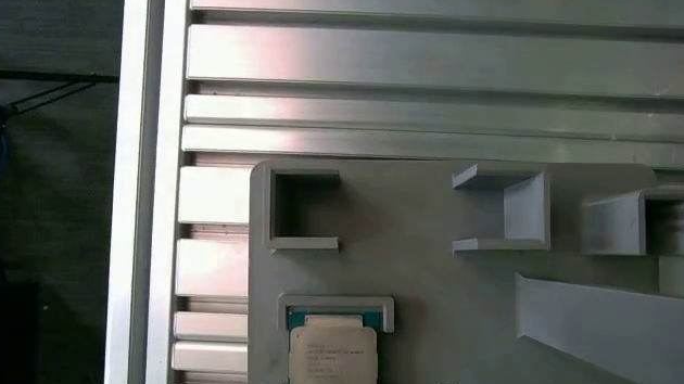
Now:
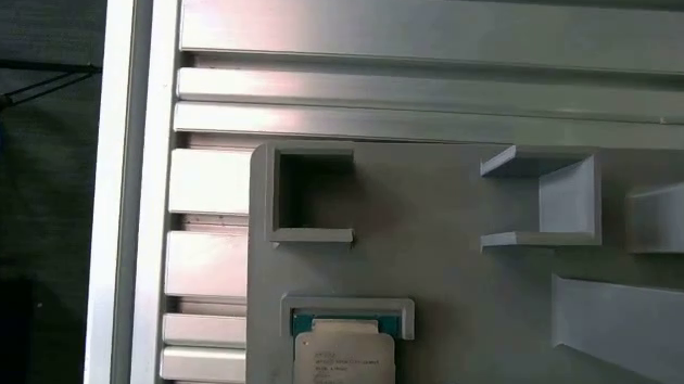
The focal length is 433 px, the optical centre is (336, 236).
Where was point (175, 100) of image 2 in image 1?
[183, 123]
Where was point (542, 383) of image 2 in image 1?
[508, 370]
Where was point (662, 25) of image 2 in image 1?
[612, 53]
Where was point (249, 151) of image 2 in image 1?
[249, 167]
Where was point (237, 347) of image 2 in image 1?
[239, 341]
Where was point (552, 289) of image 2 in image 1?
[516, 287]
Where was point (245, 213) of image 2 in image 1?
[246, 222]
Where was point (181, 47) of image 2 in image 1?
[188, 76]
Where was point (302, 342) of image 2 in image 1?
[296, 335]
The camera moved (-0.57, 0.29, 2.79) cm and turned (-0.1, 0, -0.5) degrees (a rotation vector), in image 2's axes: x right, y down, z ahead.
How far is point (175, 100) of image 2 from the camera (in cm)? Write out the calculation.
Same point in image 1: (183, 123)
Lens distortion: small
With the camera's turn undone = (183, 123) rotated by (0.1, 0, 0.5) degrees = (184, 121)
Disparity in y = 121 − 100 = 21 px
Pixels from centre = 121 − 236 = -115 px
Depth = (focal length × move down − pixels from centre × move ahead) / disparity = (433 × 0.29 − (-115) × 2.79) / 21 = (125.57 − (-320.85)) / 21 = 446.42 / 21 = 21.3 cm
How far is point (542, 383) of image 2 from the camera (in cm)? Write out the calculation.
Same point in image 1: (508, 370)
Lens distortion: small
With the camera's turn undone = (508, 370) rotated by (0.1, 0, 0.5) degrees = (507, 371)
Disparity in x = 507 − 542 = -35 px
Pixels from centre = 507 − 336 = 171 px
Depth = (focal length × move right − pixels from centre × move ahead) / disparity = (433 × (-0.57) − 171 × 2.79) / (-35) = (-246.81 − 477.09) / (-35) = -723.9 / (-35) = 20.7 cm
